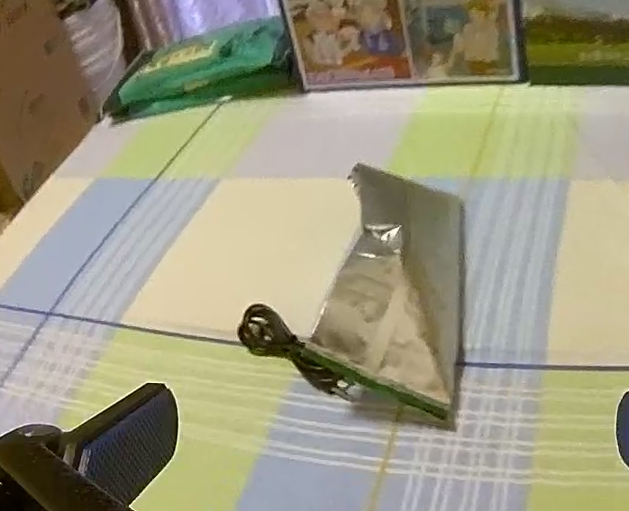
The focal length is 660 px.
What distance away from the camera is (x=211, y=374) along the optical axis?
16.45 inches

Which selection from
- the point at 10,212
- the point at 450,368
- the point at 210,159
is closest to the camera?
the point at 450,368

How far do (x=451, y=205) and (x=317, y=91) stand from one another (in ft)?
0.848

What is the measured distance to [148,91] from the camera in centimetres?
70.0

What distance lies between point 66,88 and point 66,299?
3.554 feet

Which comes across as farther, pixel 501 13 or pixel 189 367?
pixel 501 13

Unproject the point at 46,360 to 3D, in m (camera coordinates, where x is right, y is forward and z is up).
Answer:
(-0.197, 0.463, -0.077)

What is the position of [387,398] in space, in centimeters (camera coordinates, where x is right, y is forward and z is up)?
(4.0, 37.3, -8.1)

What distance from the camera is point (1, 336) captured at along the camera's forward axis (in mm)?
495

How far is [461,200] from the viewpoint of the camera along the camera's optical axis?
19.01 inches

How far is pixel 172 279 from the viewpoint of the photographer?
1.638 ft

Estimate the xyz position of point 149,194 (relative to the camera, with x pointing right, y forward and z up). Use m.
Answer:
(-0.150, 0.598, 0.054)

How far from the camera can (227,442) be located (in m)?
0.374

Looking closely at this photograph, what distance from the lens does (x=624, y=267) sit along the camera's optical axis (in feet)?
1.300

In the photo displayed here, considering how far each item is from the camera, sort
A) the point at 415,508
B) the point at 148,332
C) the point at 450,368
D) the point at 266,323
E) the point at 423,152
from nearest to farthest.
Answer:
the point at 415,508 < the point at 450,368 < the point at 266,323 < the point at 148,332 < the point at 423,152

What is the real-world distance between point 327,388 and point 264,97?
38.8cm

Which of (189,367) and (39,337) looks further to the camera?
(39,337)

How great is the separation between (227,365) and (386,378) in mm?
119

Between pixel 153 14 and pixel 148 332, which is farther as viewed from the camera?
pixel 153 14

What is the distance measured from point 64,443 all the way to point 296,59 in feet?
1.969

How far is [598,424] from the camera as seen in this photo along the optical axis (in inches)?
12.65

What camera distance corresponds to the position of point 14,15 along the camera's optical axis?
124.6 centimetres

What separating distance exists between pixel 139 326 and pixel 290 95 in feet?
1.037
